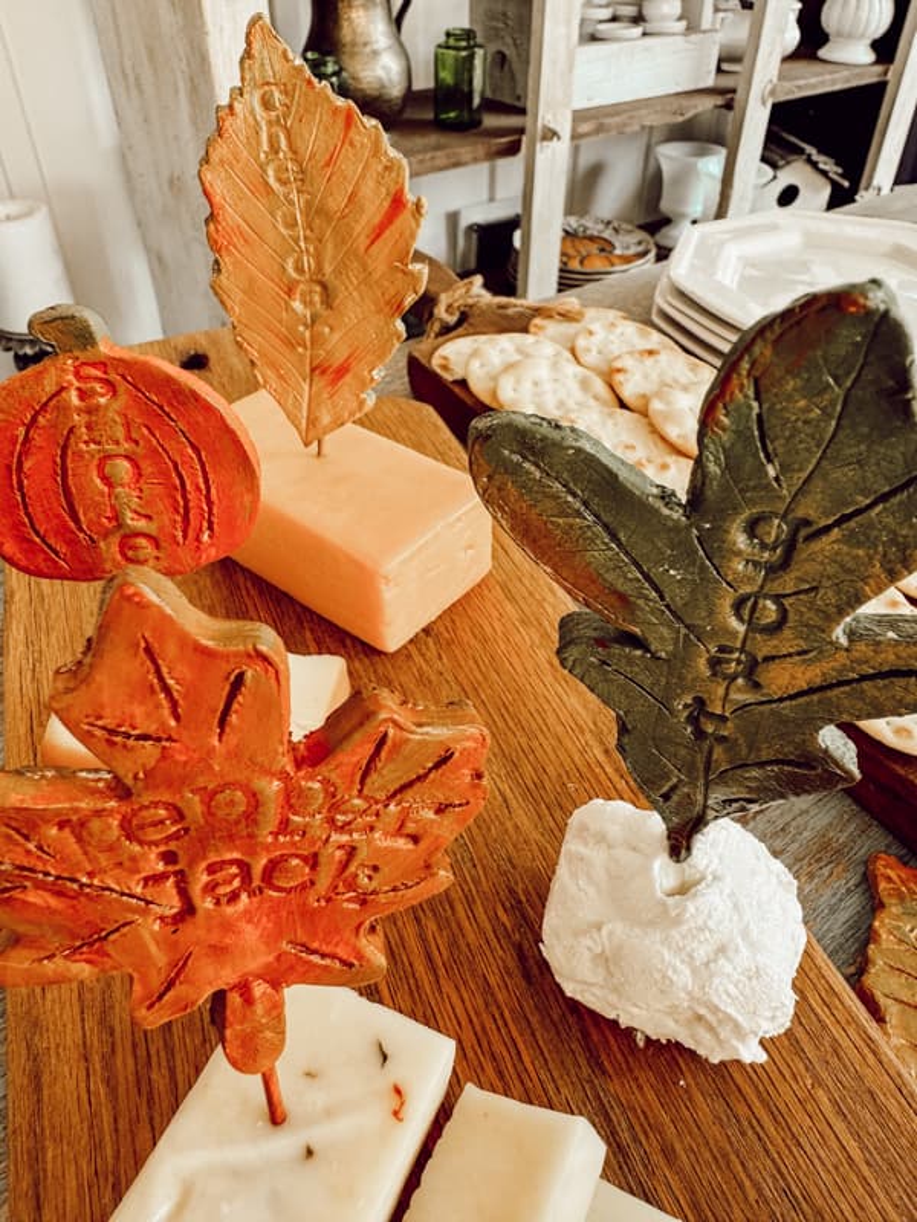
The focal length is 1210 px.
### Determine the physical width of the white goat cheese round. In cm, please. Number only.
4.7

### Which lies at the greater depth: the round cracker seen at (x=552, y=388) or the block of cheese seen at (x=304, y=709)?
round cracker

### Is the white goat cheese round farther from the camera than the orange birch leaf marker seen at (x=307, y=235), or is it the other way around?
orange birch leaf marker

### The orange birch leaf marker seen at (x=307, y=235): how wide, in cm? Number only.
5.3

